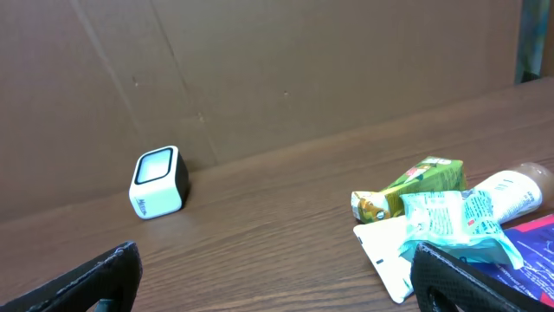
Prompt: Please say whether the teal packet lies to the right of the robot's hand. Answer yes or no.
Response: Yes

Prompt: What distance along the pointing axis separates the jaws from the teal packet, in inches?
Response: Roughly 4 inches

